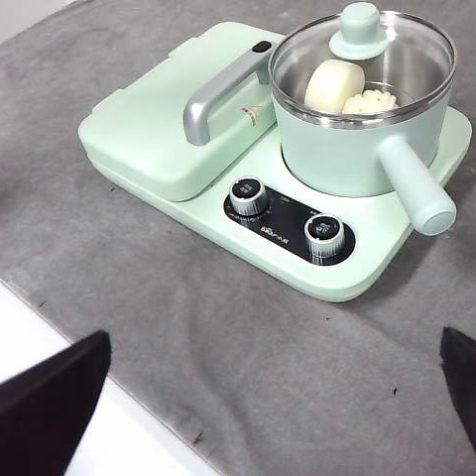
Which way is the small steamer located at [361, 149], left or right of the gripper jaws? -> Going by the photo, right.
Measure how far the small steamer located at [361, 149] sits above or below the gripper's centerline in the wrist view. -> Estimate: 0.8 cm up.
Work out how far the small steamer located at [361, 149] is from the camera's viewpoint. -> About 35.9 cm from the camera.
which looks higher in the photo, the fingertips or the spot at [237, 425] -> In the photo, the fingertips appear higher than the spot at [237, 425].
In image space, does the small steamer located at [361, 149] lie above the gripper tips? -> Yes.
